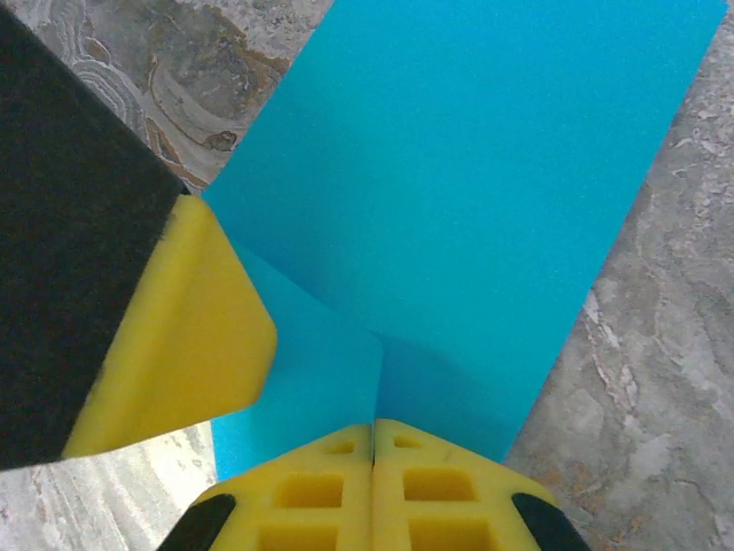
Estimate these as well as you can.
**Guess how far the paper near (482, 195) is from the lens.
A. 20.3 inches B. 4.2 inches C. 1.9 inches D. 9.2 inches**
B. 4.2 inches

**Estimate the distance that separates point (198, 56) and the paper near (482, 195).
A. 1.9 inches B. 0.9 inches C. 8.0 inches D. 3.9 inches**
D. 3.9 inches

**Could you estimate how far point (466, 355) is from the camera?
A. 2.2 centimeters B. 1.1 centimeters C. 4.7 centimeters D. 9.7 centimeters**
D. 9.7 centimeters

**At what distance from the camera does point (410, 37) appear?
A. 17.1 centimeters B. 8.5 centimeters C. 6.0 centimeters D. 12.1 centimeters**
D. 12.1 centimeters

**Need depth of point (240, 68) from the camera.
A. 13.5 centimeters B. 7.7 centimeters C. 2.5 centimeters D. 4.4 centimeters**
A. 13.5 centimeters

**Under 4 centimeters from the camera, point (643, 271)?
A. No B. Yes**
A. No

